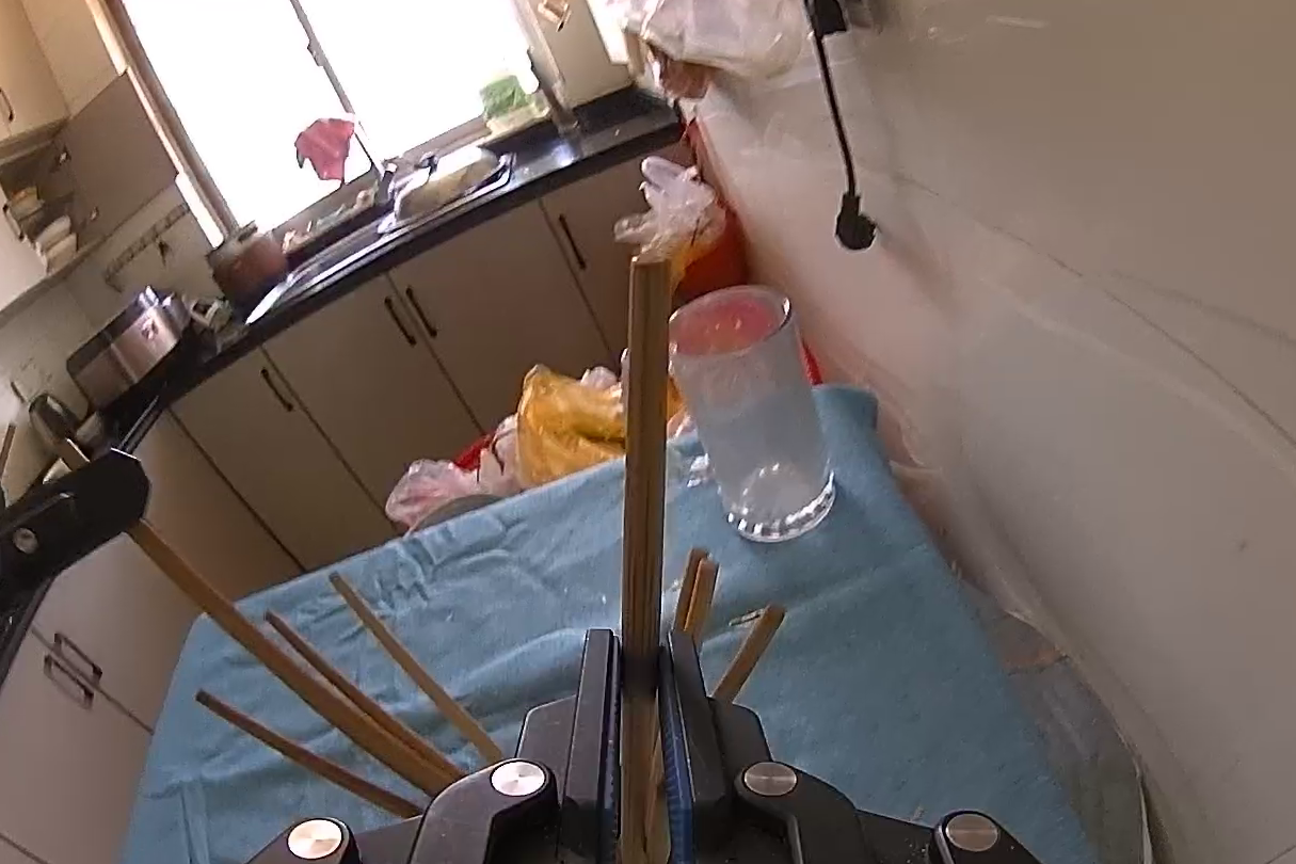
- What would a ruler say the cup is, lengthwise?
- approximately 17 cm
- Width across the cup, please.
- approximately 7 cm
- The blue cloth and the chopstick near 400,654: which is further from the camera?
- the blue cloth
